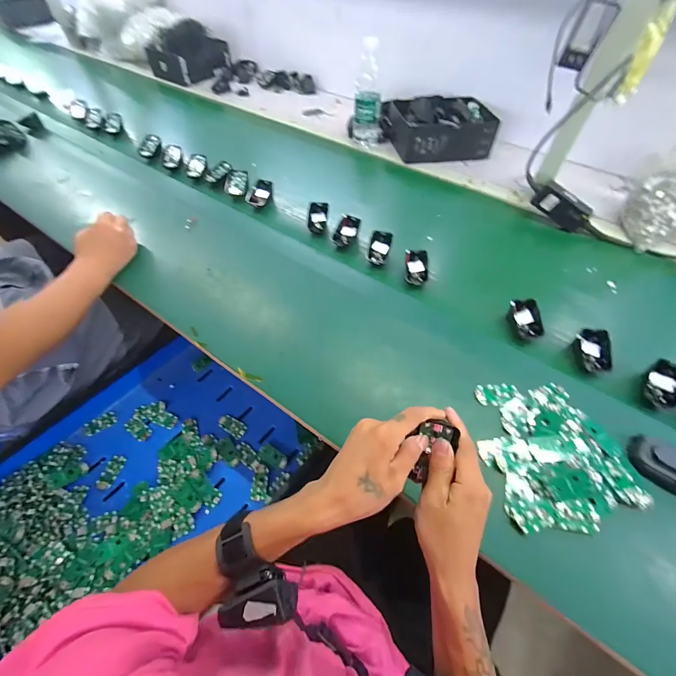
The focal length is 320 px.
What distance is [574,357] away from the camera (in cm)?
52.5

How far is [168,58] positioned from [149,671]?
1.656 metres

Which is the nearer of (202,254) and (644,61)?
(644,61)

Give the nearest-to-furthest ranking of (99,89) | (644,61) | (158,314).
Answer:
(644,61) → (158,314) → (99,89)

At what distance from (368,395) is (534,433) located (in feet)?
0.795

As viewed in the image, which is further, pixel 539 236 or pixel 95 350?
pixel 539 236

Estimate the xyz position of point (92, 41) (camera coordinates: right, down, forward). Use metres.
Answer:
(-1.024, -1.237, 1.354)

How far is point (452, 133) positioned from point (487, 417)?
2.334 feet

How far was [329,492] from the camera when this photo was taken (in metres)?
0.296

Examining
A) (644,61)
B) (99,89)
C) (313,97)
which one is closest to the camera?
(644,61)

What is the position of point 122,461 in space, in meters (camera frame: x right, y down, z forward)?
(-0.448, 0.258, 0.674)

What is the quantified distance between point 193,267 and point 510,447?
2.080 feet

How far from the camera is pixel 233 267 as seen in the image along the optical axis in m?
0.661

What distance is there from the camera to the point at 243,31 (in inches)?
52.58

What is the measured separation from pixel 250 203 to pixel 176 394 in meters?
0.479

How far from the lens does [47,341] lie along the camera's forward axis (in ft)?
1.823

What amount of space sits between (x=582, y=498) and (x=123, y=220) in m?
0.895

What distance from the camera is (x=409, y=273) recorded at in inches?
24.30

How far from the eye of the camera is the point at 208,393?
2.432 feet

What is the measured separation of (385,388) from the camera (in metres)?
0.540

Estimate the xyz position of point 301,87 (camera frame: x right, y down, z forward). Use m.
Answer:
(-0.128, -0.886, 1.148)

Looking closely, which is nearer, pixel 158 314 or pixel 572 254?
pixel 158 314

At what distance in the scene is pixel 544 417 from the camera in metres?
0.452
